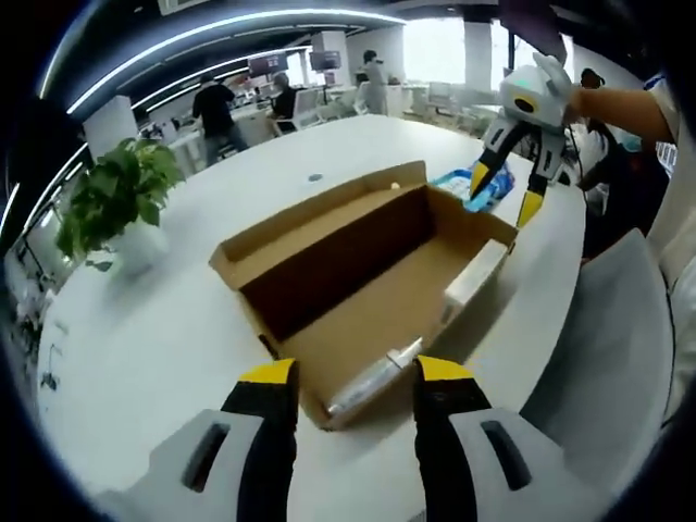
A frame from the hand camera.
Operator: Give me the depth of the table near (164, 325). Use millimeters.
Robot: The table near (164, 325) sits about 270 millimeters away.
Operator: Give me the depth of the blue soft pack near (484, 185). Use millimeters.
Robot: The blue soft pack near (484, 185) sits about 240 millimeters away.
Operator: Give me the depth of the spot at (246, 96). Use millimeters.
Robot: The spot at (246, 96) sits about 3586 millimeters away.
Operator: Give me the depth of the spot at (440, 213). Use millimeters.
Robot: The spot at (440, 213) sits about 320 millimeters away.
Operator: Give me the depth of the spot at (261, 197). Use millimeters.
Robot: The spot at (261, 197) sits about 512 millimeters away.
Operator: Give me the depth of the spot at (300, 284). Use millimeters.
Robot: The spot at (300, 284) sits about 251 millimeters away.
